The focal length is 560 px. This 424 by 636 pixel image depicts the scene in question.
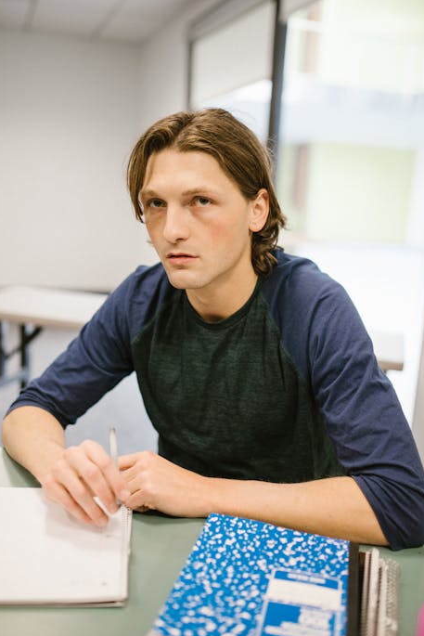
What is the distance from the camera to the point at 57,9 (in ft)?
15.0

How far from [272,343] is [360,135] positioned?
4.29 m

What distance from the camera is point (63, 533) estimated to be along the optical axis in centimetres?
76

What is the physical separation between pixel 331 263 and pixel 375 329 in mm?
1498

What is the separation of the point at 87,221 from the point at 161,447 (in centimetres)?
483

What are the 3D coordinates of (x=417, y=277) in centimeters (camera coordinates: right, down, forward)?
(94, -19, 259)

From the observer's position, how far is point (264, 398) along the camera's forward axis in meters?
1.10

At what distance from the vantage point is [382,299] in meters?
3.35

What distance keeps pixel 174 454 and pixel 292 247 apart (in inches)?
95.8

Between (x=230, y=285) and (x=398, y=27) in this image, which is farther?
(x=398, y=27)

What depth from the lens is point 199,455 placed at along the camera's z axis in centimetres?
115

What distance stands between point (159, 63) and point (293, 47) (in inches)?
86.0

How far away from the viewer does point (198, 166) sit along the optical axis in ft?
3.53

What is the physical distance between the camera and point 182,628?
0.56m

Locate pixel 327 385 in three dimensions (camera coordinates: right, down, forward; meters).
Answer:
(0.20, 0.12, 0.99)

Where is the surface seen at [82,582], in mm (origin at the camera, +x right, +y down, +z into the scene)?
(-155, 315, 672)

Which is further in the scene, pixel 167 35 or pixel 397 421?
pixel 167 35

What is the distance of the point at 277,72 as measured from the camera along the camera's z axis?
10.7 feet

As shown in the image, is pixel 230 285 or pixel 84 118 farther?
pixel 84 118

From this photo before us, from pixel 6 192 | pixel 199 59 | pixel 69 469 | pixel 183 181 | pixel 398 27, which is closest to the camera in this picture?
pixel 69 469

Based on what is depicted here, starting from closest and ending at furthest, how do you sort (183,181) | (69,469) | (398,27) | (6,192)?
1. (69,469)
2. (183,181)
3. (398,27)
4. (6,192)

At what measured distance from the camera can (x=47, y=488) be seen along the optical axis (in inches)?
31.9

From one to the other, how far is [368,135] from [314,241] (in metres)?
1.24
